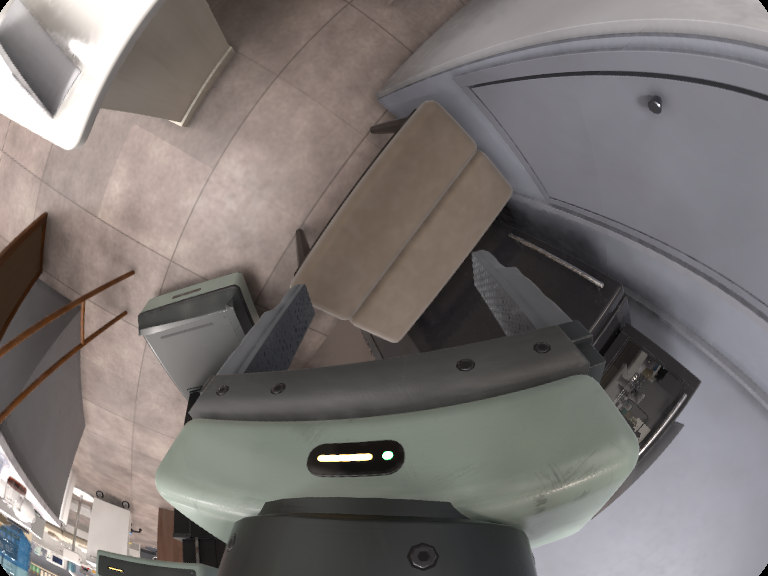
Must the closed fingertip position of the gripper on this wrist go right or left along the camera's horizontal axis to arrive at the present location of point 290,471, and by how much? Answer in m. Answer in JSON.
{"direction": "left", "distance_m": 0.022}

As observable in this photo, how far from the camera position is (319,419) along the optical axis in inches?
2.41

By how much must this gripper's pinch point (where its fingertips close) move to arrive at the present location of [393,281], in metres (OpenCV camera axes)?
(0.022, -0.015, 0.583)

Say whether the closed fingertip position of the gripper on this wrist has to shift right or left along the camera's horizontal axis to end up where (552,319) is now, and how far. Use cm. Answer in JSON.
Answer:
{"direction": "right", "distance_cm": 5.6}

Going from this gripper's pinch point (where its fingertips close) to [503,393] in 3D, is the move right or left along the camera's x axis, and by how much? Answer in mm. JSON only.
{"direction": "right", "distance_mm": 23}

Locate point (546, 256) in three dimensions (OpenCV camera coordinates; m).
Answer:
(0.451, -0.087, 0.700)

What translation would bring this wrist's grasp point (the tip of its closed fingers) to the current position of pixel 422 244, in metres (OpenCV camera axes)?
(0.098, -0.113, 0.559)

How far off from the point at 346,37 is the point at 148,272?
127.0 centimetres

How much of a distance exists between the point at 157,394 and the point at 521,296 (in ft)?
6.103

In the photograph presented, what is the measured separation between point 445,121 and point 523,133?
0.191 metres

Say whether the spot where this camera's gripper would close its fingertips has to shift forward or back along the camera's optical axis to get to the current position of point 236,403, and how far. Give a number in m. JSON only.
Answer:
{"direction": "back", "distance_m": 0.118}

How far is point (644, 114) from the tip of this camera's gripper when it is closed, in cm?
44.1

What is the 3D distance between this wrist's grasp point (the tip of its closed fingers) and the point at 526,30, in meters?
0.497

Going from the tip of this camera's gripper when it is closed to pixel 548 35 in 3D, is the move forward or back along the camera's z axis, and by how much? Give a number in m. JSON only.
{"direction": "forward", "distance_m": 0.067}

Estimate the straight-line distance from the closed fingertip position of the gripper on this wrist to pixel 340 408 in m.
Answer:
0.129

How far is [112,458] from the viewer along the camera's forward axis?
127.2 cm

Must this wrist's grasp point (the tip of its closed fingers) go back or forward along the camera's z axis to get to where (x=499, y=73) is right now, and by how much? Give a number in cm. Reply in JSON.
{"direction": "forward", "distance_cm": 21.3}

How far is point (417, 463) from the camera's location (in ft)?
0.143

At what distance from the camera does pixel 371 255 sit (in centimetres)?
71.1

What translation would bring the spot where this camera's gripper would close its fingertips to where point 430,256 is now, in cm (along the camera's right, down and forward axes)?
(12.4, -8.4, 58.5)
